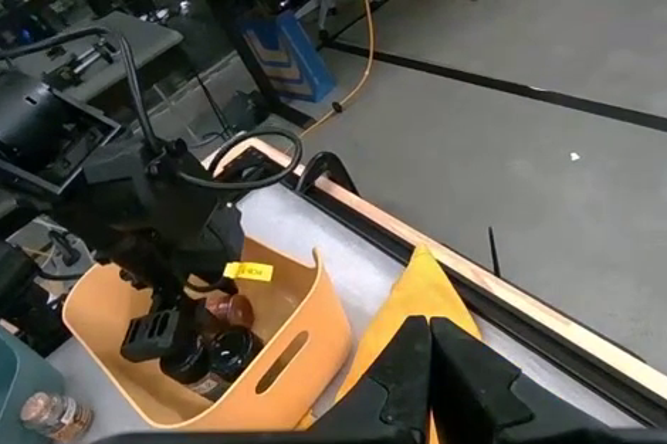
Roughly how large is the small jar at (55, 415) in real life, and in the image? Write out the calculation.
Actual size ≈ 6.6 cm
Endpoints: (26, 402), (86, 429)
Apparent size = √((86 − 26)² + (429 − 402)²) = 66 px
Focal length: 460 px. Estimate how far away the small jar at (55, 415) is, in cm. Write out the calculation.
Distance = focal length × actual size / apparent size = 460 × 6.6 / 66 = 46.0 cm
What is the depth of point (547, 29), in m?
2.370
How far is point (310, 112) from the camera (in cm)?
259.9
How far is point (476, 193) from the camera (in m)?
1.778
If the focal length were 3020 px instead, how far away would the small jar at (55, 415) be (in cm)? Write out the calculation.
Distance = focal length × actual size / apparent size = 3020 × 6.6 / 66 = 302.0 cm
